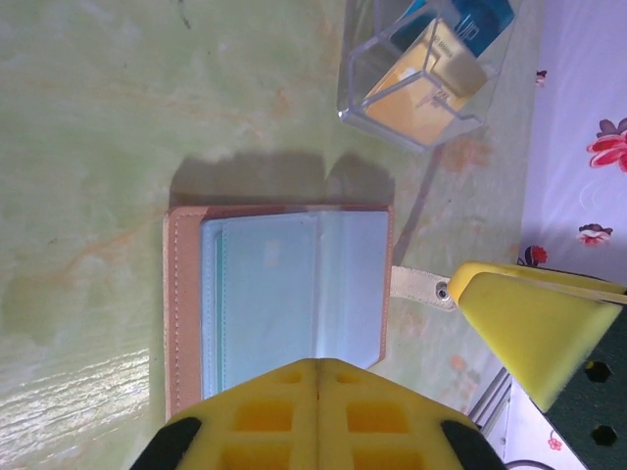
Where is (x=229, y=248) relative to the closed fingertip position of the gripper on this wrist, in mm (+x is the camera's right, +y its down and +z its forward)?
(-32, -25, 47)

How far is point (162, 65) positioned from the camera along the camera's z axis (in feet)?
0.411

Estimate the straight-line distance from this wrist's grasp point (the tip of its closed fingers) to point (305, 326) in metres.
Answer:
0.088

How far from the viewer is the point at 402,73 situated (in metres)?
0.197

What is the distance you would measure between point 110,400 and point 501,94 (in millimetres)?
480

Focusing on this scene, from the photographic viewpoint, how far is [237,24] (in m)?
0.147

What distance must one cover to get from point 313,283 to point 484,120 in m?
0.320

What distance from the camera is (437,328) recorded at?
35.7 cm

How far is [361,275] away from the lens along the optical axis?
0.715ft

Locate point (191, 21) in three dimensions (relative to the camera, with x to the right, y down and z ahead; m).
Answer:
(-0.042, -0.074, 0.132)

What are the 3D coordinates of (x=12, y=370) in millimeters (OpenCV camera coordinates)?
(-81, 36, 102)

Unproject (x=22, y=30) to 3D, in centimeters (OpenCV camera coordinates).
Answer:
(-7.4, -5.1, 9.6)

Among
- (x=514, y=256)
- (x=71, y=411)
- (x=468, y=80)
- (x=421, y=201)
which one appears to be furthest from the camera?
(x=514, y=256)

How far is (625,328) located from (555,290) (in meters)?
0.018

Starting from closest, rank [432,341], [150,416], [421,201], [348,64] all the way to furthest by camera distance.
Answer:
[150,416] → [348,64] → [421,201] → [432,341]

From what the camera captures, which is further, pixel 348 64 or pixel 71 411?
pixel 348 64

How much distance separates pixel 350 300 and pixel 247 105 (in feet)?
0.374

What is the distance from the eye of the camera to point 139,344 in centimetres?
13.0

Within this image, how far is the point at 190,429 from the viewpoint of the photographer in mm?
62

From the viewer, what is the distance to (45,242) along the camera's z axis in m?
0.105

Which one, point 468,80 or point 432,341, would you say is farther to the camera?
point 432,341

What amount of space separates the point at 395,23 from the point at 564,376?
0.170 metres

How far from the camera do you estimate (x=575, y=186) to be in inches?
23.95

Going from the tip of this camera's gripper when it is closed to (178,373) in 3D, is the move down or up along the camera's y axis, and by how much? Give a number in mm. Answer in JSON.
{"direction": "down", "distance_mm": 19}

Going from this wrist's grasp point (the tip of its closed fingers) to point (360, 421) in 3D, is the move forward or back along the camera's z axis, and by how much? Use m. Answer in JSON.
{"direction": "back", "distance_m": 0.024}

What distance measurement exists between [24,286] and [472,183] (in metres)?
0.385

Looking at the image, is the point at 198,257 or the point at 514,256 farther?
the point at 514,256
